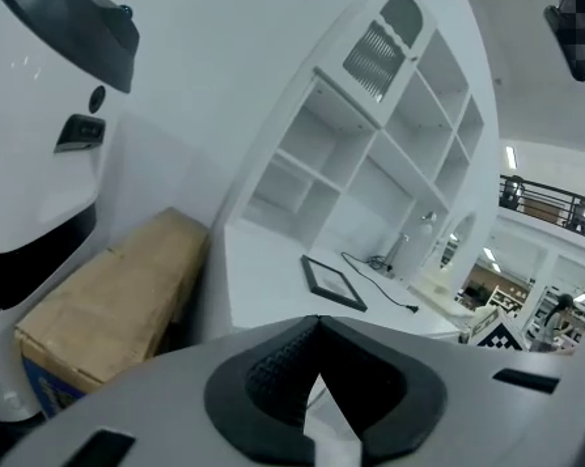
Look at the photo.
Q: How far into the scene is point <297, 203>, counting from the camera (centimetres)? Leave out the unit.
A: 84.8
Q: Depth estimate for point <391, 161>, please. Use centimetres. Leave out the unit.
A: 76.5
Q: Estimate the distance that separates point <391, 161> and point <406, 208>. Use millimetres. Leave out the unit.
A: 447
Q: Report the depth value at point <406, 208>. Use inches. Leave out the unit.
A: 42.7
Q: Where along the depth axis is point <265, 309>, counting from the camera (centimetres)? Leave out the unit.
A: 29.8
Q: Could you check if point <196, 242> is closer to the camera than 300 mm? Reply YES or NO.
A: NO.
